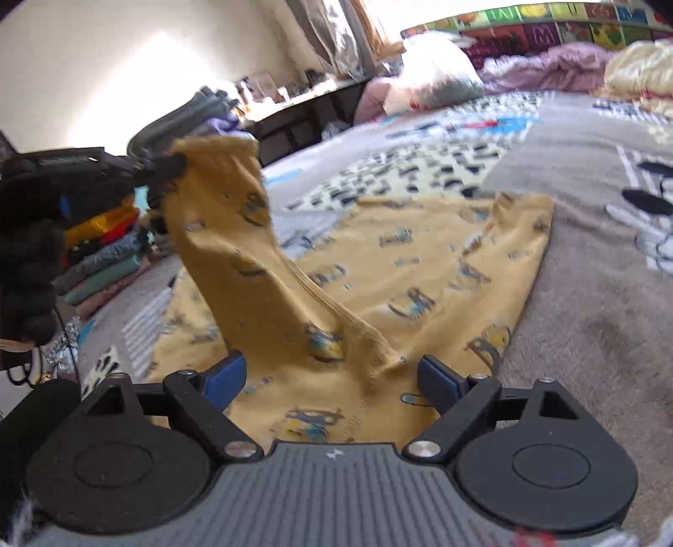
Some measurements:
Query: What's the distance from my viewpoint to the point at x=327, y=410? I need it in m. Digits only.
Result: 0.16
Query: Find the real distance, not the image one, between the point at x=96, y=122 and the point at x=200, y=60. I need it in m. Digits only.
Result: 0.77
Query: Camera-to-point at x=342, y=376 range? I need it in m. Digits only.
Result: 0.17
